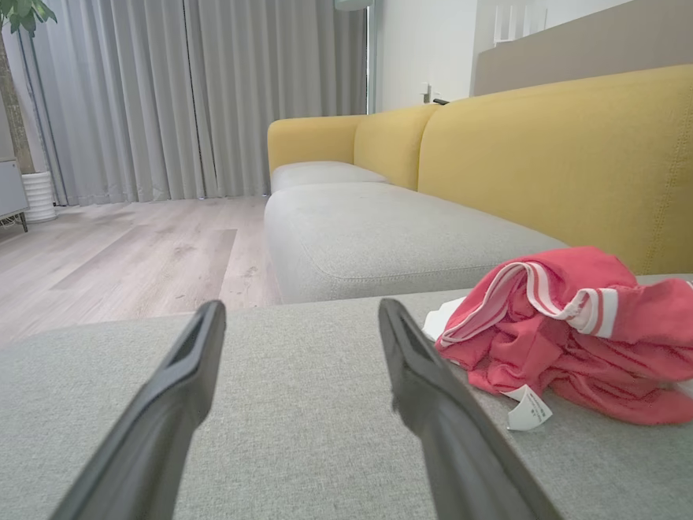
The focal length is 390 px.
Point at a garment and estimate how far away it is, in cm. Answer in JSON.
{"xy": [560, 328], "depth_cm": 24.7}
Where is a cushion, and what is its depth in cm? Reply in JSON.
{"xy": [367, 239], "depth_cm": 79.0}
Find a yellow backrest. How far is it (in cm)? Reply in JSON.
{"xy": [640, 162], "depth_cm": 67.2}
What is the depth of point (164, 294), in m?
1.49
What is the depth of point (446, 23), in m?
1.94
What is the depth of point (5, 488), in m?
0.23
